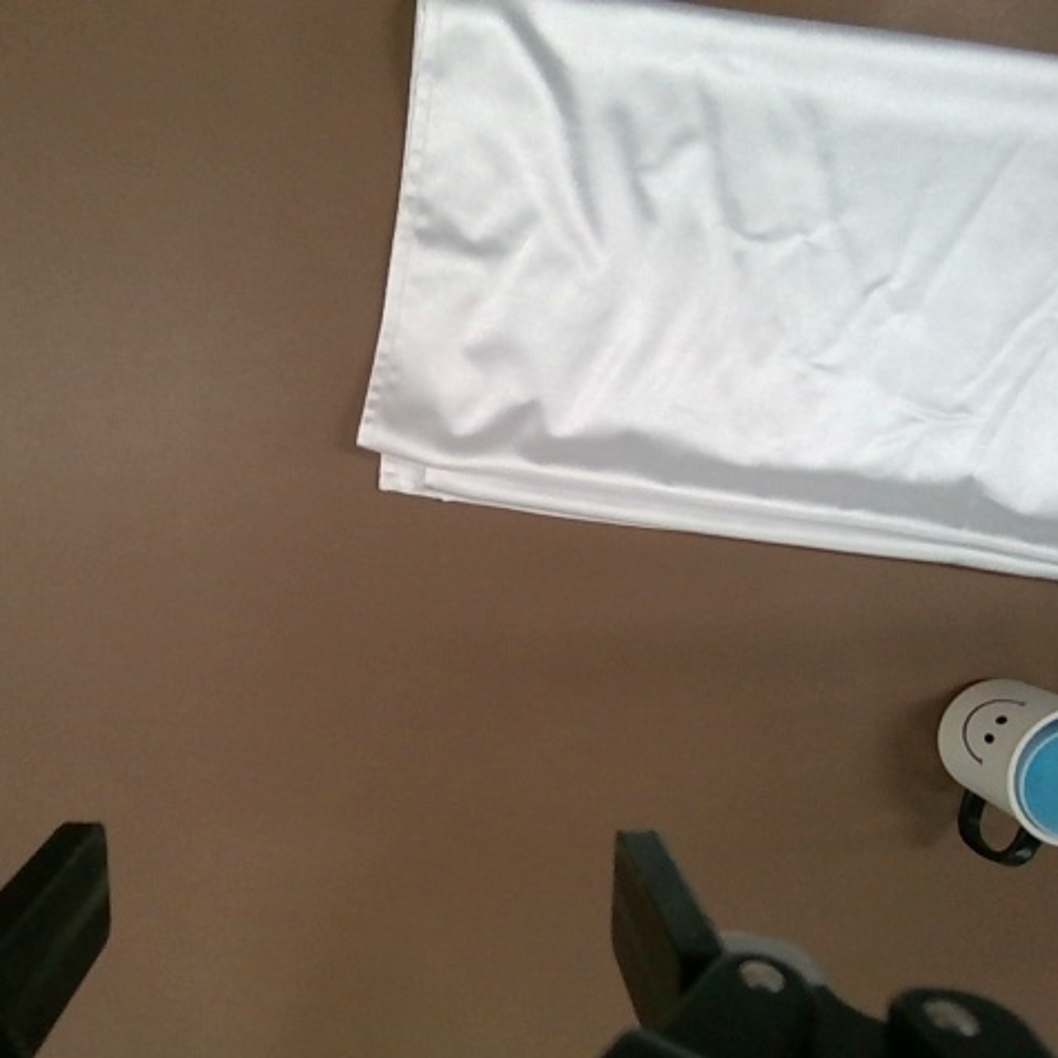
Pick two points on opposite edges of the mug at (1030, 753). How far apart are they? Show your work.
Real size ≈ 11.4 cm
Edge pixels: (1030, 687), (1030, 858)
Size in pixels = 858 - 687 = 171 px
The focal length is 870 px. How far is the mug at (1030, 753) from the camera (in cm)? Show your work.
Depth = focal length · real size / size in pixels = 870 · 11.4 / 171 = 58.0 cm
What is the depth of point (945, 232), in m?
0.60
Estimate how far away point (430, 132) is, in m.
0.59
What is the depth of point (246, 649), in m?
0.63
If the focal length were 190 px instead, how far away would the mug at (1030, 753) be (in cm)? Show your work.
Depth = focal length · real size / size in pixels = 190 · 11.4 / 171 = 12.7 cm
